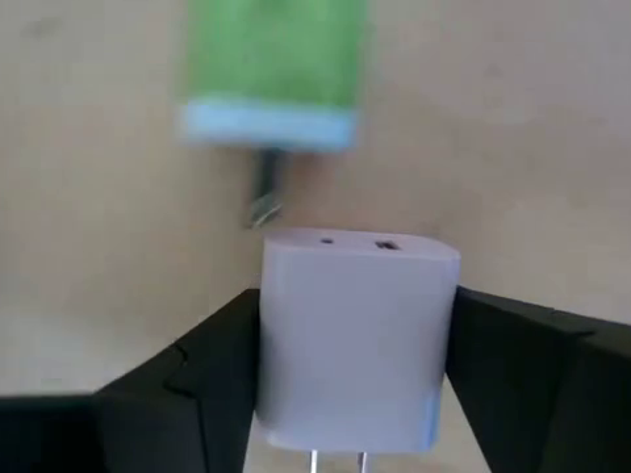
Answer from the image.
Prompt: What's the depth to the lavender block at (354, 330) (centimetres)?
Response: 8.5

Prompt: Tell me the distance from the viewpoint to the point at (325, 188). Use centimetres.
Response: 11.3

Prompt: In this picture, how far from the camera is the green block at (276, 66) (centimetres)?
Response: 7.5

